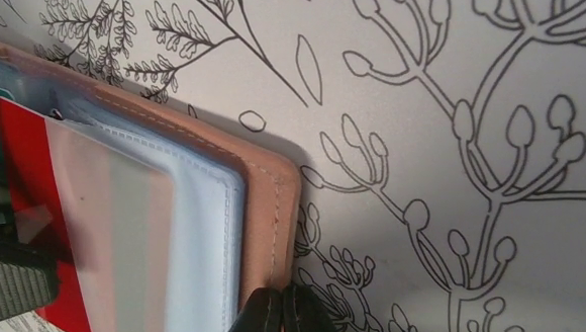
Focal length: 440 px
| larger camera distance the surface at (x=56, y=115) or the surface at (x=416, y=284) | the surface at (x=56, y=115) |
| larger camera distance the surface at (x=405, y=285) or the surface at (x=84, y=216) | the surface at (x=84, y=216) |
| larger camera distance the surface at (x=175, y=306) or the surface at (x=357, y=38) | the surface at (x=175, y=306) |
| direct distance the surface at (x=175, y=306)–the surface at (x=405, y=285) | 6.0 cm |
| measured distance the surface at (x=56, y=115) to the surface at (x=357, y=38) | 8.5 cm |
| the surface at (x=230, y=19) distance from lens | 7.6 cm |
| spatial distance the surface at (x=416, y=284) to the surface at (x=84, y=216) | 8.6 cm |
